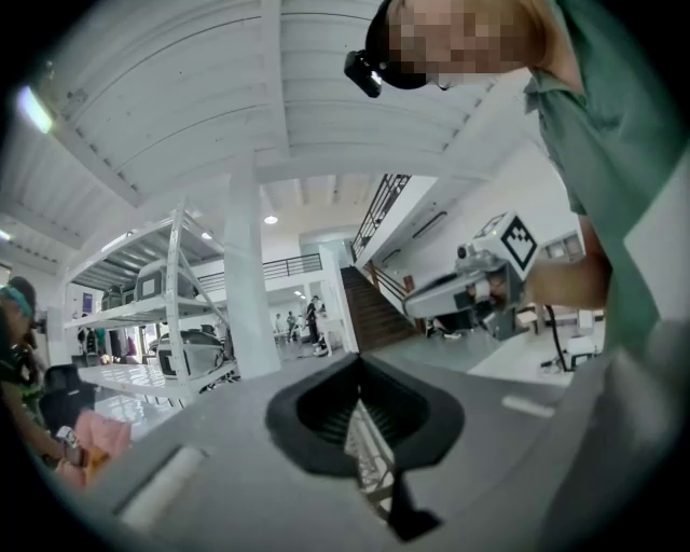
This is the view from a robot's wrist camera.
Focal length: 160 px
The image puts the spot at pixel column 350, row 281 at a depth of 519 cm.
From the viewpoint of this photo, the spot at pixel column 394, row 211 is 315 cm away.
In this photo, of the spot at pixel column 464, row 233 and the spot at pixel column 419, row 252, the more distant one is the spot at pixel column 419, row 252.
The distance between the camera and the spot at pixel column 326, row 185 comes out to 490 cm.
The range from the camera to the spot at pixel column 377, row 233 is 401 cm.
The camera sees the spot at pixel column 299, row 226 at a depth of 594 cm.
